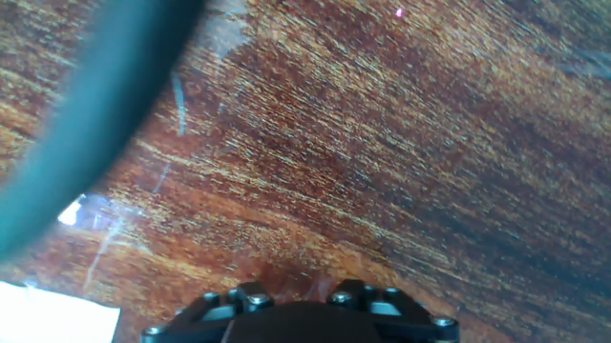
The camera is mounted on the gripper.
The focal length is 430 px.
Q: Report the depth value at point [460, 131]. Answer in centimetres.
A: ~24.8 centimetres
Q: How far off is point [391, 88] from whoever took this picture (centimetres)?
A: ~23.3 centimetres
Q: At what distance from the camera does point [369, 139] appear (centimetres)?
A: ~24.2 centimetres
Q: camera to point [251, 197] distance pls
Answer in centimetres.
A: ~24.4 centimetres
Q: Where along the depth axis is point [213, 152], counting from the camera (centimetres)?
A: ~23.1 centimetres
Q: At what distance from the camera does point [50, 160] appear (centimetres)?
A: ~22.0 centimetres
Q: From where this photo was taken, how far away is point [596, 19] (centimetres)?
A: ~23.5 centimetres
Q: So how far is point [50, 160] from point [251, 197] (centimetres)?
A: ~10.4 centimetres
